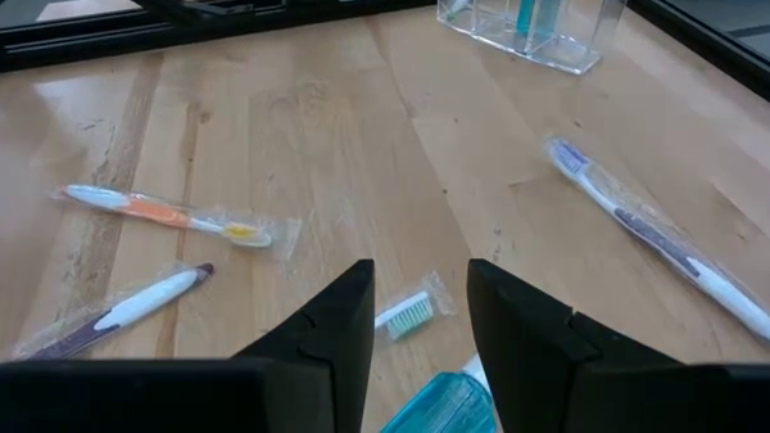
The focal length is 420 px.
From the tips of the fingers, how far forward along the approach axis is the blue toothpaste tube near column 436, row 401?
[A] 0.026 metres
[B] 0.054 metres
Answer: [B]
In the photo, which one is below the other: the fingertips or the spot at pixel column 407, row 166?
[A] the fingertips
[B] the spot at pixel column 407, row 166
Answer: [A]
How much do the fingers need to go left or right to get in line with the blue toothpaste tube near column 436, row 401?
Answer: 0.015 metres to the right
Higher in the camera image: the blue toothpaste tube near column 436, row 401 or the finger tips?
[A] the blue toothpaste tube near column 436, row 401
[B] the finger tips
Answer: [B]
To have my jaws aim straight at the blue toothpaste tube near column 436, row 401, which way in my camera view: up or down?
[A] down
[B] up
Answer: [A]
